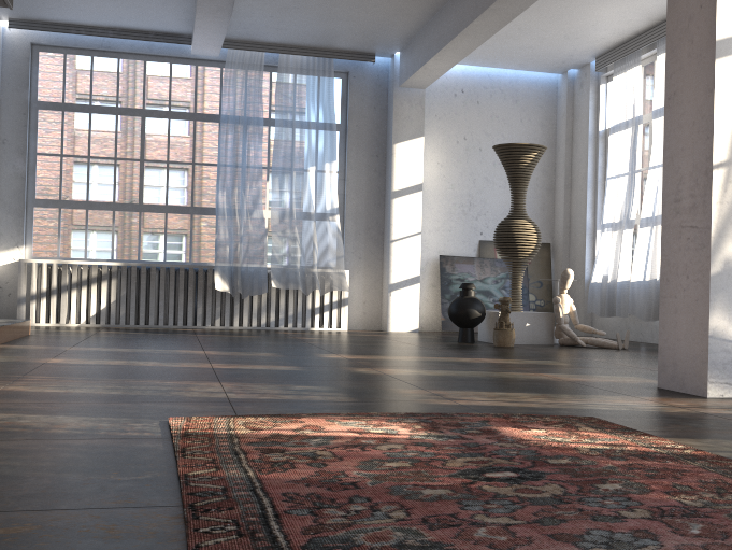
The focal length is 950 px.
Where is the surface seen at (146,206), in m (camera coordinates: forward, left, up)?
(13.32, 2.99, 0.94)

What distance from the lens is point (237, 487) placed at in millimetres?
2546

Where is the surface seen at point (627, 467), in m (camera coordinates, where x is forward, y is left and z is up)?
(2.92, -0.82, -0.60)

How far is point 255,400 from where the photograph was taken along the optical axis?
15.3ft

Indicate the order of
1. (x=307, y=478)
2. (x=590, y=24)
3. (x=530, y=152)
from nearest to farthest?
(x=307, y=478) < (x=530, y=152) < (x=590, y=24)

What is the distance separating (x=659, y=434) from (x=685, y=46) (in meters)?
2.82

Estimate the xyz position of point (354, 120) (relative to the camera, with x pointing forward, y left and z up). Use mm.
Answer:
(13927, 168, 2253)

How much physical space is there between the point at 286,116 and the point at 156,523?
11.6 meters

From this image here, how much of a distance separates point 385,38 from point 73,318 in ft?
18.2

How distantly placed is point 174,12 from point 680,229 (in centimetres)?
837

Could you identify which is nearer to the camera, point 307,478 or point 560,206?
point 307,478

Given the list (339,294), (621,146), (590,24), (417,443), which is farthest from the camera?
(339,294)

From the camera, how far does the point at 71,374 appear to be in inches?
232

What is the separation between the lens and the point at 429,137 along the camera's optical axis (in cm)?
1414

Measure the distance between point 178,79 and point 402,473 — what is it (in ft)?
37.6

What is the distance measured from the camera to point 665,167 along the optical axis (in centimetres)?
576

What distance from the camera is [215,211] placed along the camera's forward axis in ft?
44.3

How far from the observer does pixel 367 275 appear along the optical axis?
13.9 meters

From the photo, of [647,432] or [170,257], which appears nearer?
[647,432]

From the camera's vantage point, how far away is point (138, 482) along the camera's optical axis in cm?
265

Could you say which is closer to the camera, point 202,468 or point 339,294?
point 202,468

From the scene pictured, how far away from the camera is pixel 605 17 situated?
11429 millimetres

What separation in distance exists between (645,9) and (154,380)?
7.98 metres
